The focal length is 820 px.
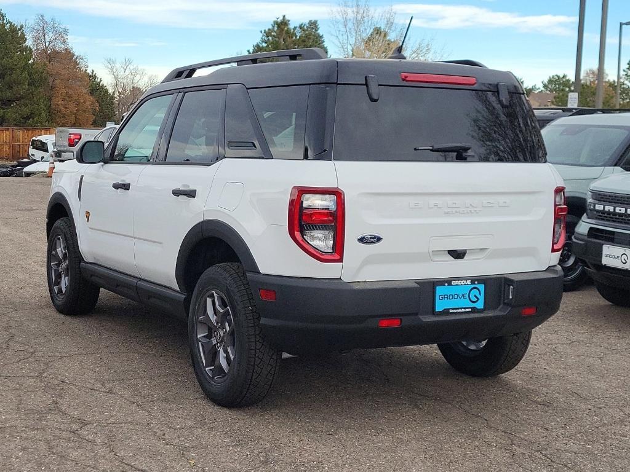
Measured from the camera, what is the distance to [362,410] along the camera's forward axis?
15.2 ft

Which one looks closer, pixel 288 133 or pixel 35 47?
pixel 288 133

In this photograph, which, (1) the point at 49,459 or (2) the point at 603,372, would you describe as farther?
(2) the point at 603,372

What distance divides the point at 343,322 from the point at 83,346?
2.62 metres

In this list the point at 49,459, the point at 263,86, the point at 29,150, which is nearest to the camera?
the point at 49,459

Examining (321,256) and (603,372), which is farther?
(603,372)

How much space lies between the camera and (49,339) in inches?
238

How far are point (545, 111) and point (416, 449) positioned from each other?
10916 millimetres

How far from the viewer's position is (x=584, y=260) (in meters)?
7.36

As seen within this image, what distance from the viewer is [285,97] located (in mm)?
4359

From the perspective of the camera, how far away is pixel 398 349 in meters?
6.05

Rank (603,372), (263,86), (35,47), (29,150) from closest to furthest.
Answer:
(263,86) < (603,372) < (29,150) < (35,47)

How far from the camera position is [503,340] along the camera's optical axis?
200 inches

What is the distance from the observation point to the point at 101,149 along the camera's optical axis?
6152 mm

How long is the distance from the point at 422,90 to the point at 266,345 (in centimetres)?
159

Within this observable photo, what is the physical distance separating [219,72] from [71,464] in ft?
8.11

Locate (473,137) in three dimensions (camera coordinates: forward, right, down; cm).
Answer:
(442, 86, -53)

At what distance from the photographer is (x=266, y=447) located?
13.3 feet

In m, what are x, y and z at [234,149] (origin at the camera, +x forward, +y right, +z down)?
(4.62, -0.46, -0.49)

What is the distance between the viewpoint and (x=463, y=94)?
446 centimetres

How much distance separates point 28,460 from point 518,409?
8.85 ft

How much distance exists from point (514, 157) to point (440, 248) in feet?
2.58

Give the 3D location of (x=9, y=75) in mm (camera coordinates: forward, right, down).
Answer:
(58188, -21808, -11486)
